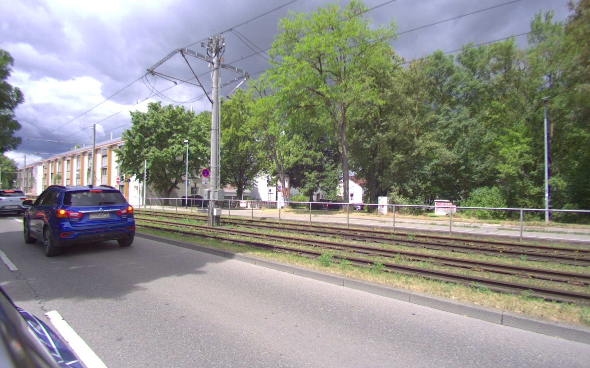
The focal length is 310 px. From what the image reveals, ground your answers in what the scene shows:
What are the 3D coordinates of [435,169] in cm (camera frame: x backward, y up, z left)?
(-2238, 99, -1061)

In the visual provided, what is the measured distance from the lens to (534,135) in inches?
702

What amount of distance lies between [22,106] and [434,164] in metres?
27.0

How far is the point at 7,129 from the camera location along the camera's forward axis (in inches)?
883

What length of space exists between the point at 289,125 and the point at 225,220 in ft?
31.3

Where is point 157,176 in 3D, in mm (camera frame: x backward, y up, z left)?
(-36642, 793, 15868)

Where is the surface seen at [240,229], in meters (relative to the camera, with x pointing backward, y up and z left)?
(-13.18, -1.94, 2.15)

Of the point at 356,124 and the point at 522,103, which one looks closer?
the point at 522,103

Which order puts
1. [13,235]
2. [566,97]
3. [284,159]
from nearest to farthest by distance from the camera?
[13,235] → [566,97] → [284,159]

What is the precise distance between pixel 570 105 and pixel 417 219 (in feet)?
30.4

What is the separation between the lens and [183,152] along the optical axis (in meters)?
34.0

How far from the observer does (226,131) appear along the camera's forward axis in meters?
41.9

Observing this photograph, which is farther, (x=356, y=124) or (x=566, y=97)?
(x=356, y=124)

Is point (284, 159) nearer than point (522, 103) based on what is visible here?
No

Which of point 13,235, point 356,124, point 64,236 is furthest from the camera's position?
point 356,124

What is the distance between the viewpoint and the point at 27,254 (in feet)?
24.7

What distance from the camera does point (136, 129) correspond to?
33.3m

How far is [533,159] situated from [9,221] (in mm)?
27761

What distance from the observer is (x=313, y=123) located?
34263mm

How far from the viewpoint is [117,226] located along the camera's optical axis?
679cm

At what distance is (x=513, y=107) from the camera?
20194 mm

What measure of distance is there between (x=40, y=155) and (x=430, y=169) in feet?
139

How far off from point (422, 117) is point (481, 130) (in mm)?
4054
